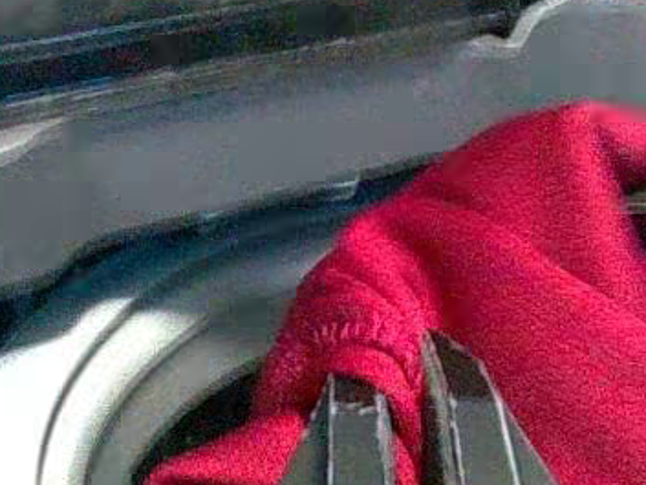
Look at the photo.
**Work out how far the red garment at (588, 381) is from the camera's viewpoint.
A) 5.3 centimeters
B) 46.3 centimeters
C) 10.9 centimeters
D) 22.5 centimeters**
C

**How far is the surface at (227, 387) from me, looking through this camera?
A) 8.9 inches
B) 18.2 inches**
B

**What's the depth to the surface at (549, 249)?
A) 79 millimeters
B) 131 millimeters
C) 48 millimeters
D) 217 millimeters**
B

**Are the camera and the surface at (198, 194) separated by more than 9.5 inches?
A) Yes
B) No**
A

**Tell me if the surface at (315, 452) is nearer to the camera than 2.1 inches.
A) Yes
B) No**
B

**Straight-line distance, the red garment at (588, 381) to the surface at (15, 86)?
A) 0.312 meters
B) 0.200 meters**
A

